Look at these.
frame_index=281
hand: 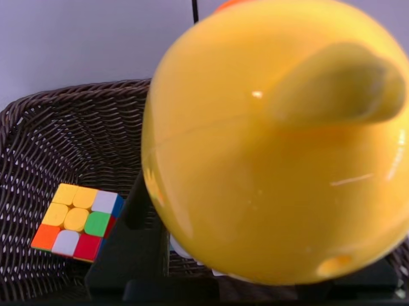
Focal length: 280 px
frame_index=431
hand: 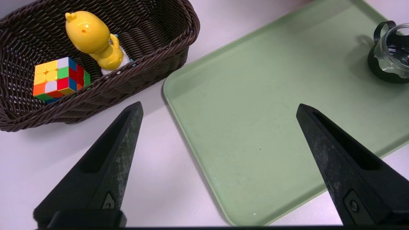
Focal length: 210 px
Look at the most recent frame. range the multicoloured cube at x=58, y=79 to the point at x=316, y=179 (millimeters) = 395
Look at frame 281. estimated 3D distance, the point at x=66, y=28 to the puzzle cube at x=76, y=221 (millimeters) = 150
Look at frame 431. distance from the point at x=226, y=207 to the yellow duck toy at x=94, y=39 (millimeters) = 287
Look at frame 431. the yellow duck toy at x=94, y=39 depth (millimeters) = 273
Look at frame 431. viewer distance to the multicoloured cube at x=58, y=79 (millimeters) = 305
